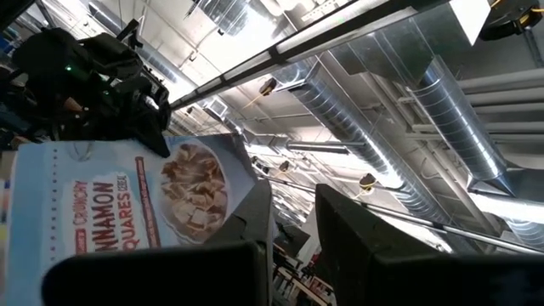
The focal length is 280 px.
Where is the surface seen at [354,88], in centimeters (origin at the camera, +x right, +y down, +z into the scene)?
(101.5, -77.9, 333.6)

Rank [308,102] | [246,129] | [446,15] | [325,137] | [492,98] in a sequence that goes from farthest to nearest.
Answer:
[246,129] → [325,137] → [308,102] → [492,98] → [446,15]

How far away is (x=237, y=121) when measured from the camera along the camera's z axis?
5751 millimetres

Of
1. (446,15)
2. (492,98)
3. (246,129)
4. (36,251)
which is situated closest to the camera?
(36,251)

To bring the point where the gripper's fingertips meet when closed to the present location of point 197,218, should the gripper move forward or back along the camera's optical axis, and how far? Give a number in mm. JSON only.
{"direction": "forward", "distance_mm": 276}

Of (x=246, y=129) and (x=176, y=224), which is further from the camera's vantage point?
(x=246, y=129)

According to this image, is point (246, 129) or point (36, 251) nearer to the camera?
point (36, 251)

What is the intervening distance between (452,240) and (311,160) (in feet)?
8.57

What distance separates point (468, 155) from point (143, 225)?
9.862 ft

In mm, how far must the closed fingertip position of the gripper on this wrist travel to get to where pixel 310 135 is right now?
4876

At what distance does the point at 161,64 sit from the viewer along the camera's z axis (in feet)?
16.24

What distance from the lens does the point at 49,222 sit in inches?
11.93

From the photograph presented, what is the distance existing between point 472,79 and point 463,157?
733 millimetres

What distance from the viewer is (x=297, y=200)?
546.0 centimetres

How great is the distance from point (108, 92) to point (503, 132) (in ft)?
10.92

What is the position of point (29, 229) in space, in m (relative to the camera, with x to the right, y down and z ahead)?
(-0.259, 0.081, 0.294)

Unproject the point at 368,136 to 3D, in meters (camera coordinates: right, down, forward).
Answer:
(1.261, -0.218, 3.570)

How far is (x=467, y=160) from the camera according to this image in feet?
8.63

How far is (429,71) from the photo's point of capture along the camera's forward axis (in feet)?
6.60

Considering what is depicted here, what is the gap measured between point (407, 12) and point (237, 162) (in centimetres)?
150.7

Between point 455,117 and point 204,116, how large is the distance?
171.27 inches

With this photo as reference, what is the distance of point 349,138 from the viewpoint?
3600 mm

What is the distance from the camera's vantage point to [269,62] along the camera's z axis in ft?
8.99

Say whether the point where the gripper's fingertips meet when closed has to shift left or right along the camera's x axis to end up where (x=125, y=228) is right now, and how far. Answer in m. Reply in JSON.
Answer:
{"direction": "left", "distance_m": 0.190}

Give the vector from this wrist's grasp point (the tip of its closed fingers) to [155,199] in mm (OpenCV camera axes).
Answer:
(-169, 45, 269)

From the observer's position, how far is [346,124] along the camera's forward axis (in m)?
3.44

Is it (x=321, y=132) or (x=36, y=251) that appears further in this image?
(x=321, y=132)
